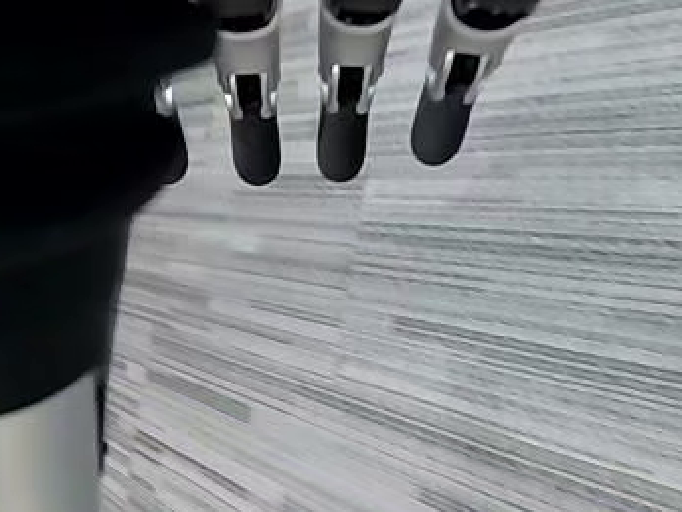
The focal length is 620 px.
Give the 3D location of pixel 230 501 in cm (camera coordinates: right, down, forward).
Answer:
(-16.8, 37.8, 91.8)

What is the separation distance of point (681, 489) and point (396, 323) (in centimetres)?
32.3

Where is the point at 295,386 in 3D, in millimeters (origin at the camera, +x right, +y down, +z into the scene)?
(-64, 186, 873)

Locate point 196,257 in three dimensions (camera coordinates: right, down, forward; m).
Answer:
(-0.247, 0.003, 1.046)

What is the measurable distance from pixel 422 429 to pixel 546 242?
0.822 feet

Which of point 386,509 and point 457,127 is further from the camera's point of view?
point 386,509

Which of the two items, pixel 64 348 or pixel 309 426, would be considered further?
pixel 309 426

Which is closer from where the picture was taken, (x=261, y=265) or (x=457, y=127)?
(x=457, y=127)

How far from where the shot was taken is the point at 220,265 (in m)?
1.00

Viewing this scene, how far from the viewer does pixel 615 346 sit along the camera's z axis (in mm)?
645

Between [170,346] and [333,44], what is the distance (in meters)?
0.99

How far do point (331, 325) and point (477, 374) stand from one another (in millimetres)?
211

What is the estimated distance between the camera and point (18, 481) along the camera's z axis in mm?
63

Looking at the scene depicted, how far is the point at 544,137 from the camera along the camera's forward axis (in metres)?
0.72

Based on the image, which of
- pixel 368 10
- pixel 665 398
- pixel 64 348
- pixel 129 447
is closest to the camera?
pixel 64 348

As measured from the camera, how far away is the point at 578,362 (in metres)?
0.66

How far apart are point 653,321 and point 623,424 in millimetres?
99

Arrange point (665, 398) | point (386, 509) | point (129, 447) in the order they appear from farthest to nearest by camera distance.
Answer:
1. point (129, 447)
2. point (386, 509)
3. point (665, 398)

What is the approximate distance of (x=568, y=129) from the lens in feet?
2.31

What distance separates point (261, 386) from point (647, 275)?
0.51 metres

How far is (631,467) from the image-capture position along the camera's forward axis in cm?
61.7

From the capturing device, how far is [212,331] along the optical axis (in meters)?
0.99

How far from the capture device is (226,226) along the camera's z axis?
3.305 ft
